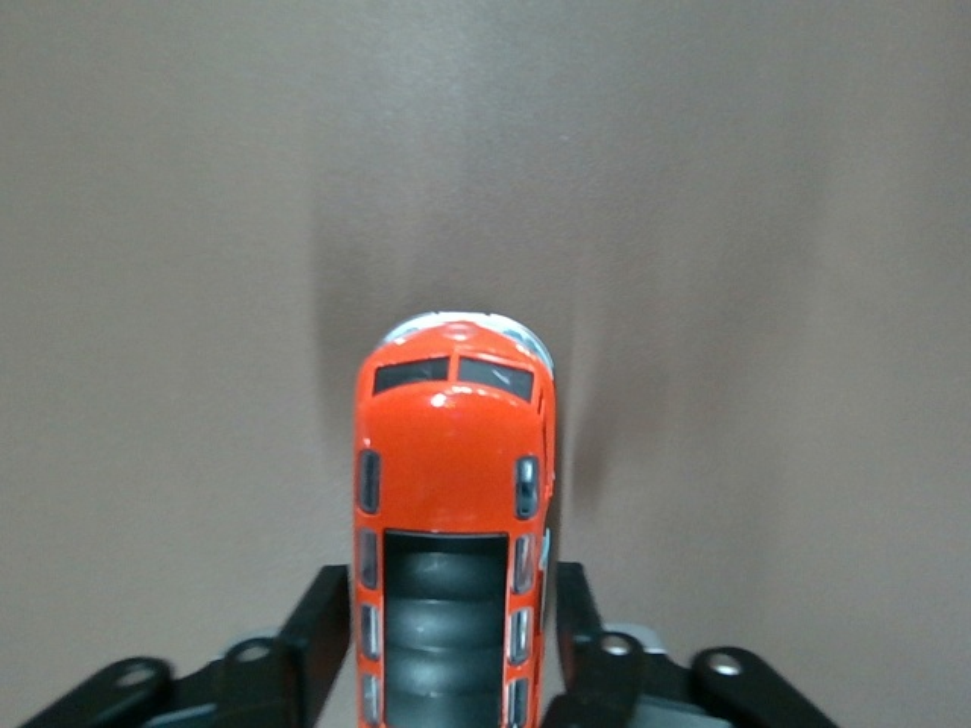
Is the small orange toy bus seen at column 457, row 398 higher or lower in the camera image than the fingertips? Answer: Higher.
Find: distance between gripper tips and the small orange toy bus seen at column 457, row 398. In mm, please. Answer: Around 68 millimetres.
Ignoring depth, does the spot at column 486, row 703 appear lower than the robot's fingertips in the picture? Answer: Yes.
